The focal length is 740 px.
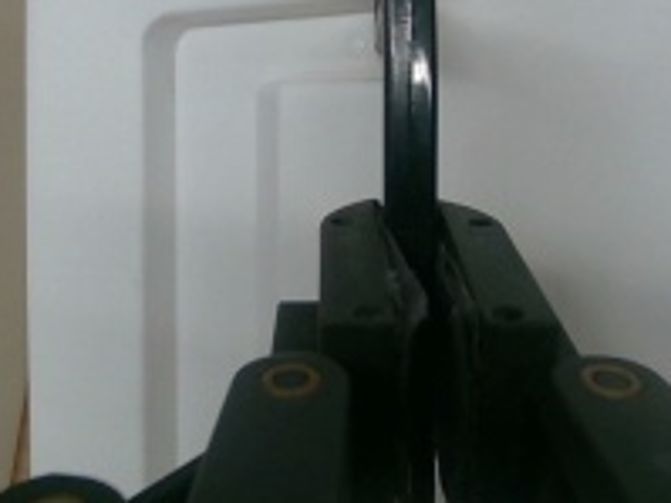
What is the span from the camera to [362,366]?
3.08 inches

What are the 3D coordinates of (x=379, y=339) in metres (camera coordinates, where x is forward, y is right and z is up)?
(0.077, 0.005, -0.009)

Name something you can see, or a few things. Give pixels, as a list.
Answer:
- thin black disc (406, 102)

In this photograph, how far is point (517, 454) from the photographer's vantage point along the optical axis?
0.255 feet

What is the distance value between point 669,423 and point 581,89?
0.119 meters

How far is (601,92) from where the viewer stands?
6.59 inches

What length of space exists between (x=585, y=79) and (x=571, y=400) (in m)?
0.118

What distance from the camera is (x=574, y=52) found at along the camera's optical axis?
168mm

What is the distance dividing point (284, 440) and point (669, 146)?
0.441ft

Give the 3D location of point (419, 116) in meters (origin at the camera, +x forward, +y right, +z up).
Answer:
(0.095, 0.011, 0.018)

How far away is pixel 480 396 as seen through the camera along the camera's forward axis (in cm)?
7.6

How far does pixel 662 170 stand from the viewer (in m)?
0.165

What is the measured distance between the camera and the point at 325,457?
0.062 meters

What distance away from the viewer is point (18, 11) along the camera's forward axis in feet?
0.708

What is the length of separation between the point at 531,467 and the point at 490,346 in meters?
0.015
